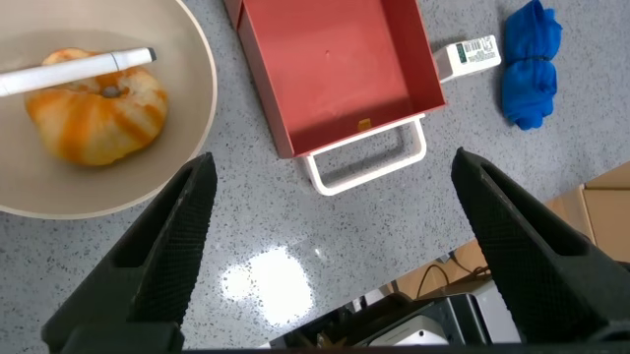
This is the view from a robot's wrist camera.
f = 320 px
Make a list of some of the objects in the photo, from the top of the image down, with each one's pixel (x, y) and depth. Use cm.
1. blue cloth bundle: [533, 38]; 43.6 cm
2. small white box: [465, 58]; 40.3 cm
3. red box: [325, 73]; 38.5 cm
4. white marker: [39, 77]; 24.9 cm
5. bread bagel: [101, 120]; 26.5 cm
6. beige bowl: [33, 183]; 24.7 cm

